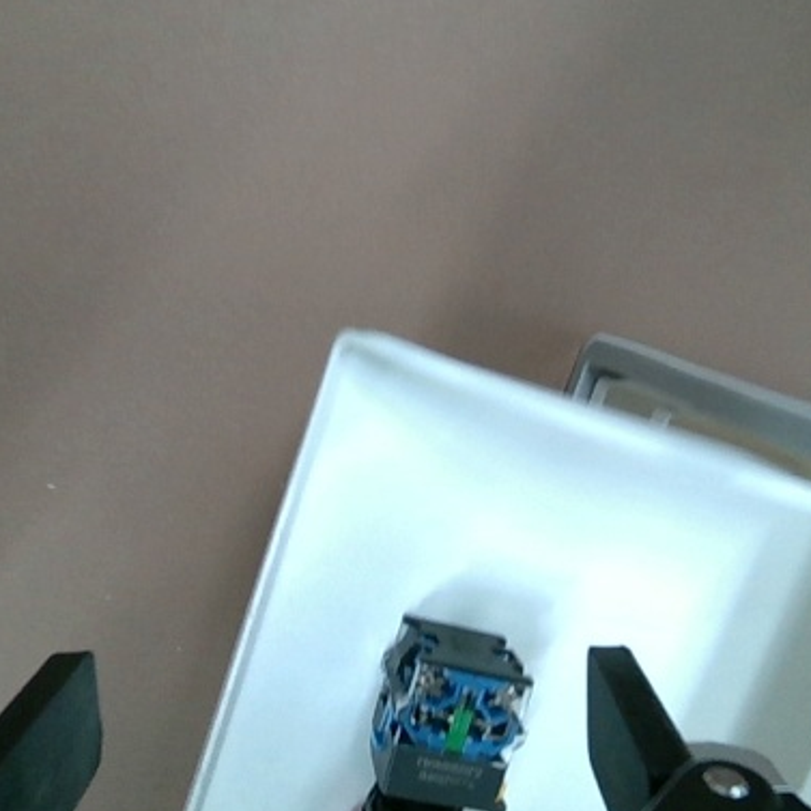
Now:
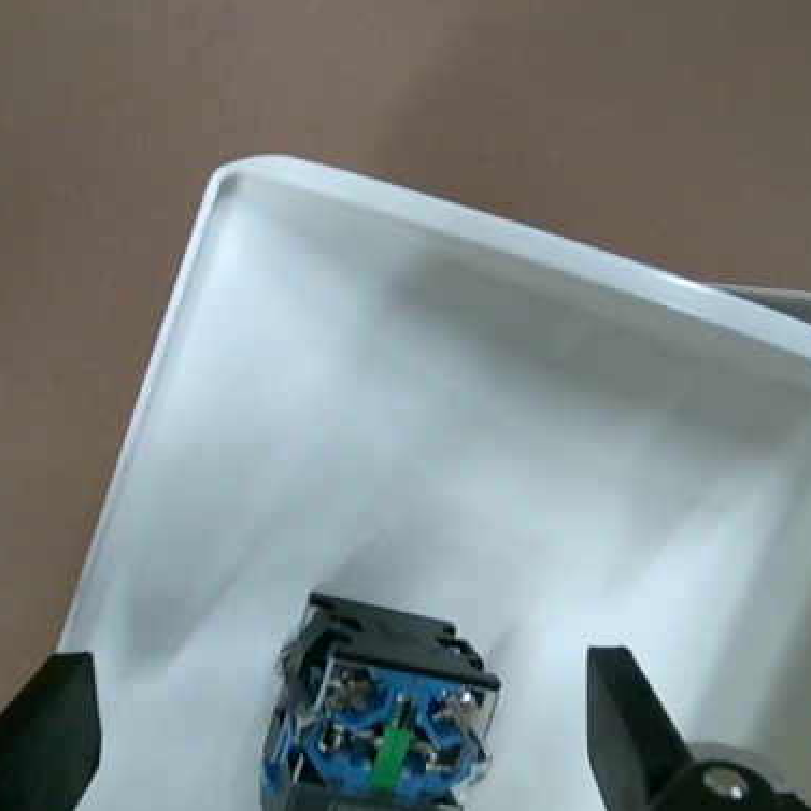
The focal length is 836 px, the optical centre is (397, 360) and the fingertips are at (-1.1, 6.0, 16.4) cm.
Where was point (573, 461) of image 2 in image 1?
[588, 528]
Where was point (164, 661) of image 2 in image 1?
[303, 659]
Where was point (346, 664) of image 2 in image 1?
[428, 666]
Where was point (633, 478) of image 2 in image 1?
[636, 539]
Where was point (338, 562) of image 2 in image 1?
[424, 593]
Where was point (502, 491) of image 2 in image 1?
[537, 548]
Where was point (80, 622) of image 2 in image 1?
[251, 635]
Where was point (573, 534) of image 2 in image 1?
[594, 575]
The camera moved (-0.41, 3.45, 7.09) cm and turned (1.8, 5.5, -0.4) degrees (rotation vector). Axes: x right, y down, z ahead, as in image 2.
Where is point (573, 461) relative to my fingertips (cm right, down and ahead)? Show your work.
Match in image 1: (588, 528)
Lens distortion: small
Corrected for the turn = (588, 528) rotated by (-1.8, -5.5, 0.4) degrees = (505, 553)
Disparity in y = 553 - 461 = 92 px
Pixels from centre = 553 - 360 = 193 px
Depth = (focal length * move down - pixels from centre * move ahead) / disparity = (836 * 3.45 - 193 * 7.09) / 92 = (2884.2 - 1368.37) / 92 = 1515.83 / 92 = 16.5 cm
Right of the camera = (x - centre x) * depth / focal length = (573 - 397) * 16.5 / 836 = 3.5 cm
Down from the camera = (y - centre y) * depth / focal length = (461 - 360) * 16.5 / 836 = 2.0 cm
Offset = (right, down, depth) - fingertips = (3.5, 2.0, 16.5) - (-1.1, 6.0, 16.4) = (4.6, -4.0, 0.1) cm
Between the fingers? no
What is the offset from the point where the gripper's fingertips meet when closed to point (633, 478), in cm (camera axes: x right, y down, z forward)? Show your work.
Match in image 1: (636, 539)
Lens distortion: small
Corrected for the turn = (636, 539) rotated by (-1.8, -5.5, 0.4) degrees = (551, 564)
Disparity in y = 564 - 478 = 86 px
Pixels from centre = 564 - 360 = 204 px
Depth = (focal length * move down - pixels from centre * move ahead) / disparity = (836 * 3.45 - 204 * 7.09) / 86 = (2884.2 - 1446.36) / 86 = 1437.84 / 86 = 16.7 cm
Right of the camera = (x - centre x) * depth / focal length = (633 - 397) * 16.7 / 836 = 4.7 cm
Down from the camera = (y - centre y) * depth / focal length = (478 - 360) * 16.7 / 836 = 2.4 cm
Offset = (right, down, depth) - fingertips = (4.7, 2.4, 16.7) - (-1.1, 6.0, 16.4) = (5.8, -3.6, 0.3) cm
Between the fingers? no
